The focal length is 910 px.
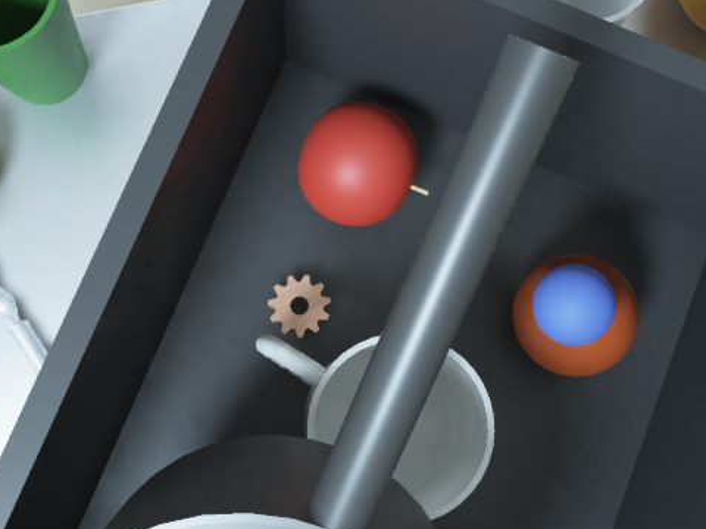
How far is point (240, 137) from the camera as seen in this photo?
49.4 cm

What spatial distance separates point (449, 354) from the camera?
416mm

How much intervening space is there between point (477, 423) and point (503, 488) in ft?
0.315

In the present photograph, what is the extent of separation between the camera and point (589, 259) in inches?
19.01

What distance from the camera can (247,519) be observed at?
0.300m

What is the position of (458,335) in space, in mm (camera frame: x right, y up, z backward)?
(60, -41, -524)

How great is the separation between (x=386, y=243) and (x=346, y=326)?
5.4 cm

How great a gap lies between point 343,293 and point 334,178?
81 millimetres

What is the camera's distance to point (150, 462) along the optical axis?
1.649ft

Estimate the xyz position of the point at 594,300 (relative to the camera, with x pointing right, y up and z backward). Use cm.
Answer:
(11.3, -1.7, -42.6)

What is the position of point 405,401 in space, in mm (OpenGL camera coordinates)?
(16, -43, -285)

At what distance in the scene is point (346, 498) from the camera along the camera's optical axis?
0.296 m

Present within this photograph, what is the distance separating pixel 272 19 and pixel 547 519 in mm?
310

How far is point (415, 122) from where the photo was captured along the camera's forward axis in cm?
53.9

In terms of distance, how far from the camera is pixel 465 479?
42.1cm

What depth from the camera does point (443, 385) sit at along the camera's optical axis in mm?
504
